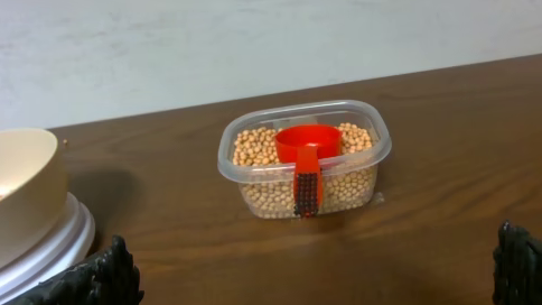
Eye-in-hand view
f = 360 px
What lateral correction lines the TCP up with the red plastic scoop?
right: 0.1 in
State whether the bowl at pixel [7, 163] appears left or right of the gripper.
[A] left [B] right
A
From the fingertips, how far forward (along the gripper axis) is the bowl at pixel [7, 163]?
[A] 1.1 in [B] 2.2 in [C] 4.6 in [D] 9.7 in
D
Forward distance along the gripper's axis, fingertips to the red plastic scoop?
[A] 8.7 in [B] 18.8 in [C] 4.0 in
A
